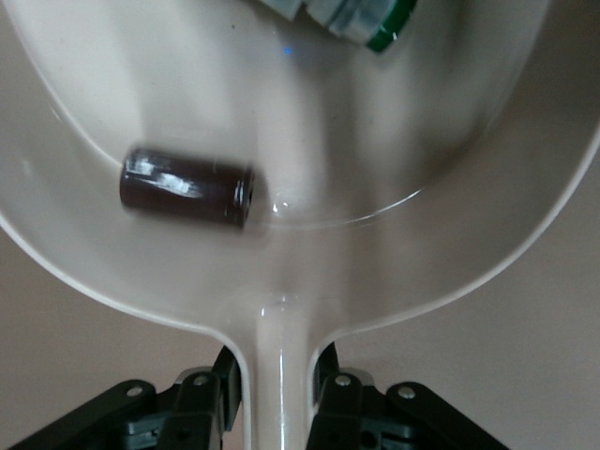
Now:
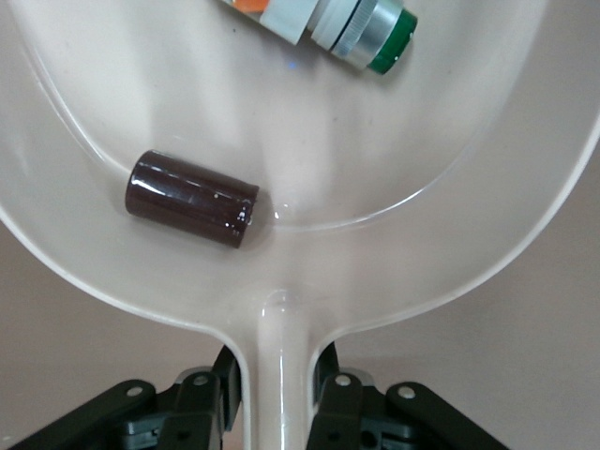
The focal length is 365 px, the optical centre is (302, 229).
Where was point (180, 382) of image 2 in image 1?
on the gripper
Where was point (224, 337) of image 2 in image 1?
moved
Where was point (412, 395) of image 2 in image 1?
on the gripper
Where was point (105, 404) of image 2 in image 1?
on the gripper
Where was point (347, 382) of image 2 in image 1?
on the gripper
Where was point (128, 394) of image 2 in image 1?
on the gripper
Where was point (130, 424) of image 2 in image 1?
on the gripper
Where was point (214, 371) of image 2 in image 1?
on the gripper
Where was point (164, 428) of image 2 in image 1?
on the gripper
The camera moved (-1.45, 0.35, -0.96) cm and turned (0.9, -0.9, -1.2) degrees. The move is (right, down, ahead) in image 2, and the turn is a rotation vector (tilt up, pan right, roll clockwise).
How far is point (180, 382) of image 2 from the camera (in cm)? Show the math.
Same point in image 1: it moves with the camera, so can't triangulate
Depth by eye ≈ 12.4 cm
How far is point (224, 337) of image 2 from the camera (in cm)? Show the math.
Same point in image 1: it moved, so can't triangulate
Depth by eye ≈ 13.6 cm
